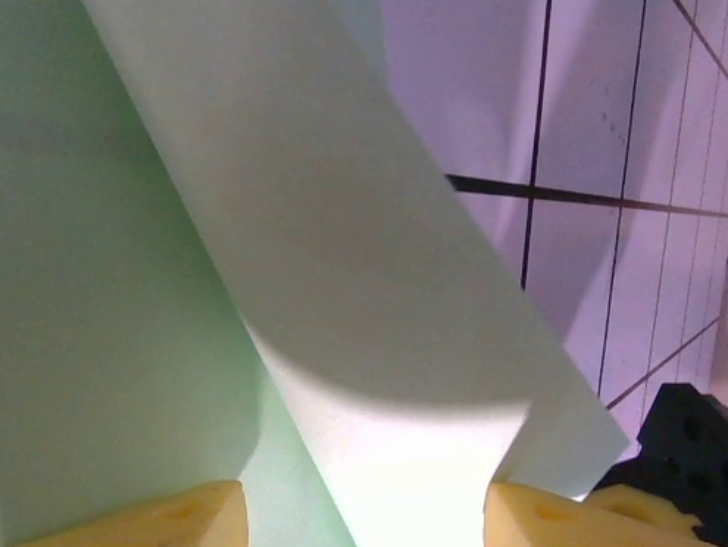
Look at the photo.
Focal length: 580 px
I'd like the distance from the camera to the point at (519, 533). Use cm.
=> Roughly 7.5 centimeters.
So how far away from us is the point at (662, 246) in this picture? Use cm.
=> Somewhere near 33.6 centimeters.
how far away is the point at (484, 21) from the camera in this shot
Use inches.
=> Around 5.8 inches.
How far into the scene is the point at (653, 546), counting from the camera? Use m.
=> Approximately 0.070 meters.
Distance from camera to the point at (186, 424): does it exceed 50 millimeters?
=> Yes
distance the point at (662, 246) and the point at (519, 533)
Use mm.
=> Just about 306 millimeters.
